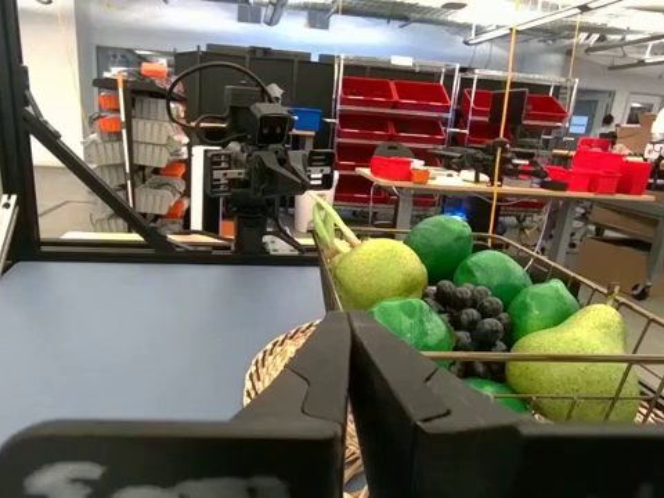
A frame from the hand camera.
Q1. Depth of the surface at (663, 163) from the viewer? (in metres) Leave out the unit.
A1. 2.604

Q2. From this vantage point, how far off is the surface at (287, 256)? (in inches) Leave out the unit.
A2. 29.5

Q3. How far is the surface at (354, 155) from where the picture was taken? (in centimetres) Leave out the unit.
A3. 401.8

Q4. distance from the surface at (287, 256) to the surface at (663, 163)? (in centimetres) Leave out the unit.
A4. 270.3

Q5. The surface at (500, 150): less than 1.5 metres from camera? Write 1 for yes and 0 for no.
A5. 0

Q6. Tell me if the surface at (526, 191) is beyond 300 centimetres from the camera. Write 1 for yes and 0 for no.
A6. 0

